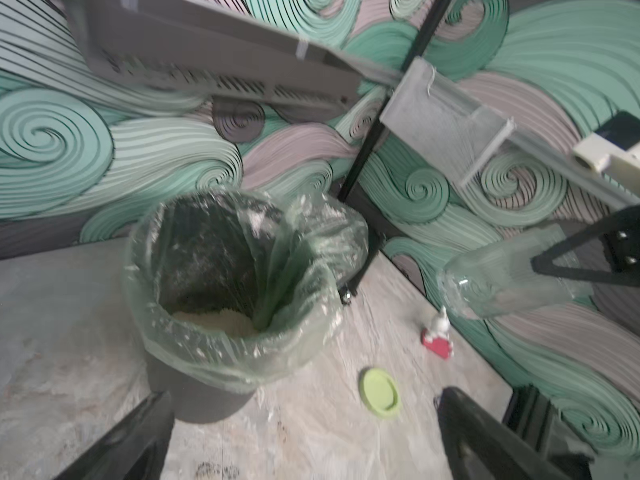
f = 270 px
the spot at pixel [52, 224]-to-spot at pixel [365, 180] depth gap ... 48cm
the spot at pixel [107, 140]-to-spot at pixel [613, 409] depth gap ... 20cm
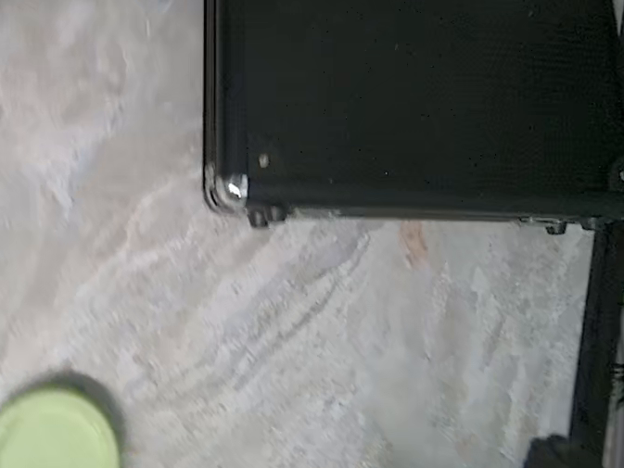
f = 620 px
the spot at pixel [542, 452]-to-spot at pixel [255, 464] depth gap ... 32cm
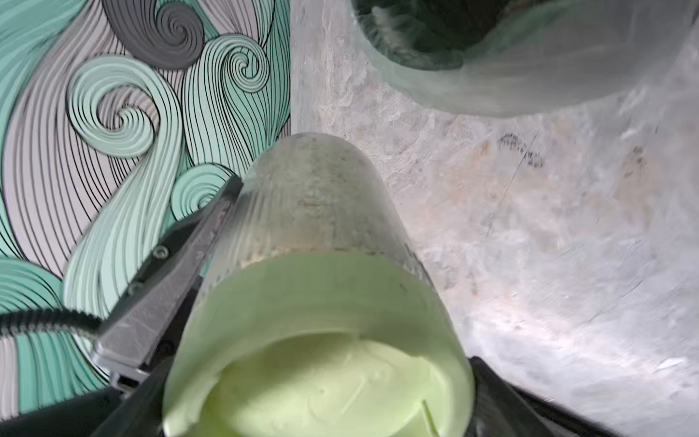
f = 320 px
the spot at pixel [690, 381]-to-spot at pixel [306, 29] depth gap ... 31cm
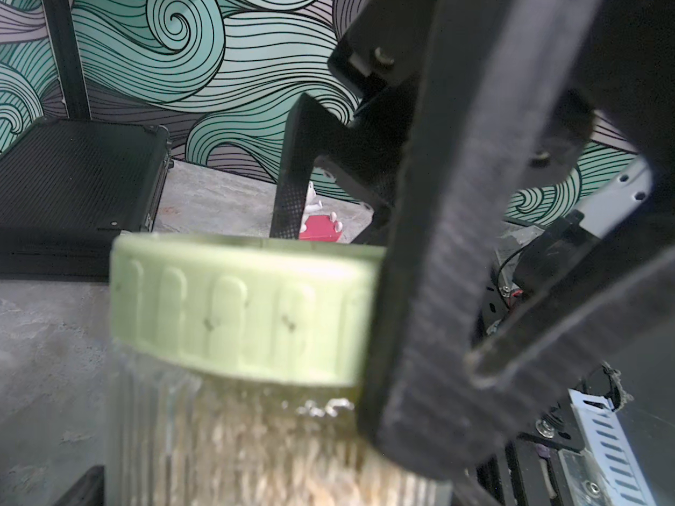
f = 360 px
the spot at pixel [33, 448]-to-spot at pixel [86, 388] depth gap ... 5cm
